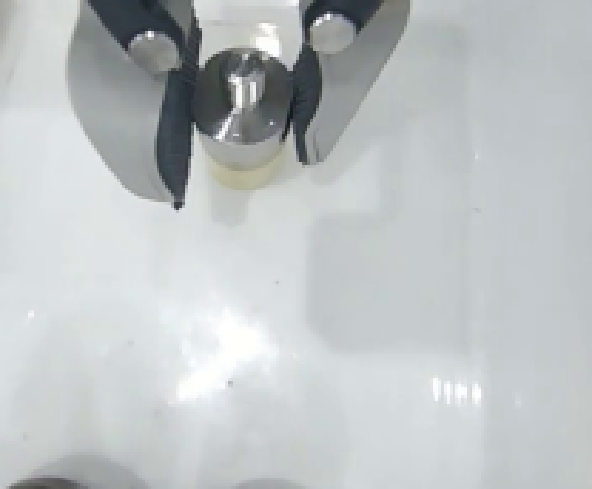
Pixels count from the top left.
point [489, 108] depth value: 0.159 m.
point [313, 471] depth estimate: 0.143 m.
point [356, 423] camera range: 0.145 m.
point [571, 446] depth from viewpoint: 0.139 m.
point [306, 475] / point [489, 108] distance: 0.121 m.
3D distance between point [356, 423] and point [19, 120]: 0.146 m.
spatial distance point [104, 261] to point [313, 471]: 0.084 m.
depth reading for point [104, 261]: 0.151 m.
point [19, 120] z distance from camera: 0.158 m.
